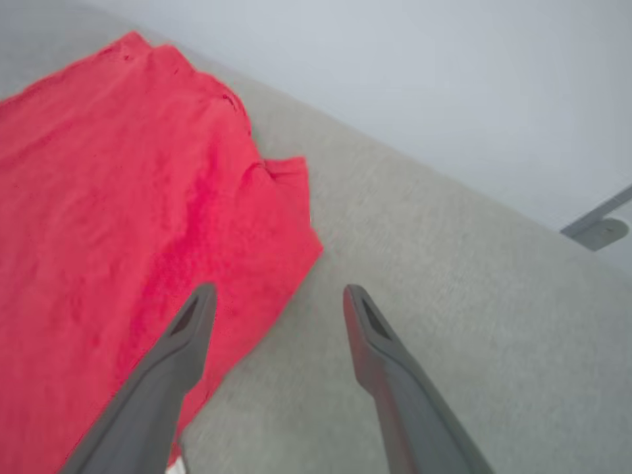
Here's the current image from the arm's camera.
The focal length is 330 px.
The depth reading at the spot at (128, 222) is 24.1 centimetres.
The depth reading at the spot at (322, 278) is 24.9 centimetres.
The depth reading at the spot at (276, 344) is 21.6 centimetres.
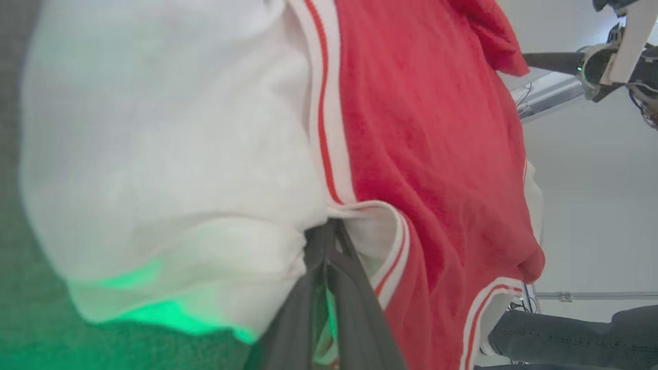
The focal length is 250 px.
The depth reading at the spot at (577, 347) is 63.8 centimetres.
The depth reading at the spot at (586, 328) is 64.2 centimetres.
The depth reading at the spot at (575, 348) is 64.0 centimetres.
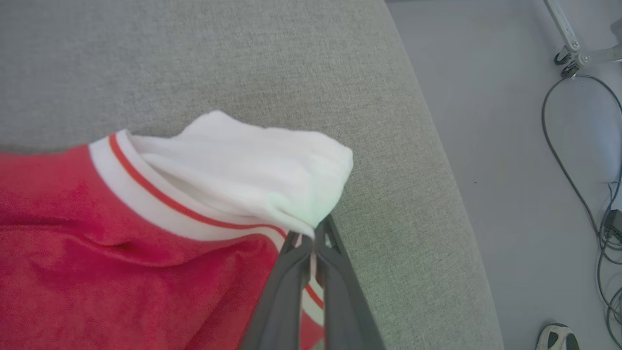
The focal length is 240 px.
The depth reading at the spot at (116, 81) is 15.6 centimetres.
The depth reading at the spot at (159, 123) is 15.2 centimetres.
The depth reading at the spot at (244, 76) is 17.0 centimetres.
